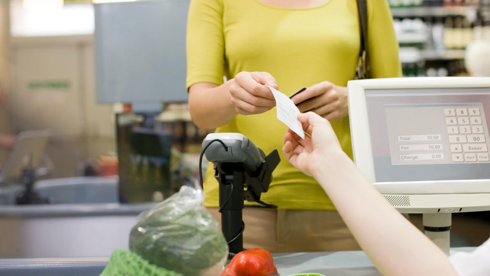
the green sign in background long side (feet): 1.0
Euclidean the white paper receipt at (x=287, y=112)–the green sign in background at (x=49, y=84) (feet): 11.2
